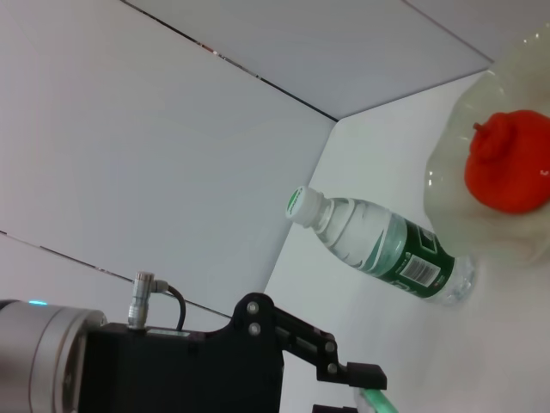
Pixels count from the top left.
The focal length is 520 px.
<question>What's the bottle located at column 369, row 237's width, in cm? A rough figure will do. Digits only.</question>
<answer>6</answer>
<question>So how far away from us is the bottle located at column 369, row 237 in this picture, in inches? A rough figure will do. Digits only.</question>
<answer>17</answer>
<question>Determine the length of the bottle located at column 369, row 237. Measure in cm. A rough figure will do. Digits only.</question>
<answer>18</answer>
